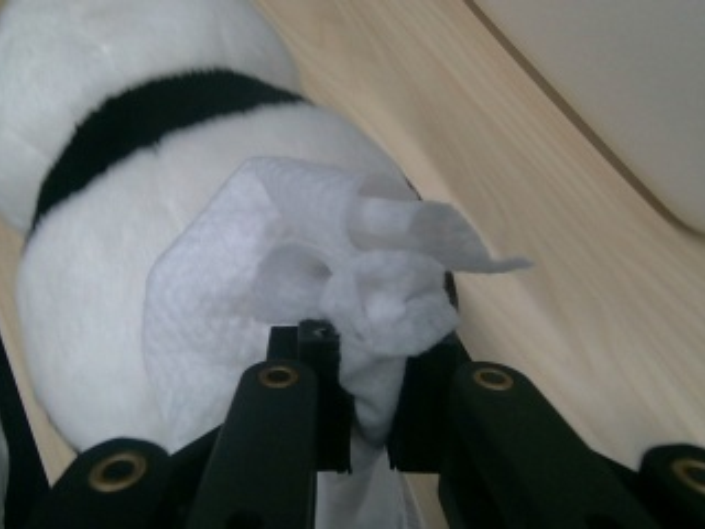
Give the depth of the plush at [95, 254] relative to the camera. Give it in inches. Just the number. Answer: 5.1
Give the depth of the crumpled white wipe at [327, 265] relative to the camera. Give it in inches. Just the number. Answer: 3.7
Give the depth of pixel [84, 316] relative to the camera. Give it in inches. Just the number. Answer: 5.1
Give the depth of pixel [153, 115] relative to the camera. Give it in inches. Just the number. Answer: 5.8
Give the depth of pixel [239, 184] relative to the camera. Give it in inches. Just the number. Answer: 4.5
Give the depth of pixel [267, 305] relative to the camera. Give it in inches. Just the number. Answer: 3.7
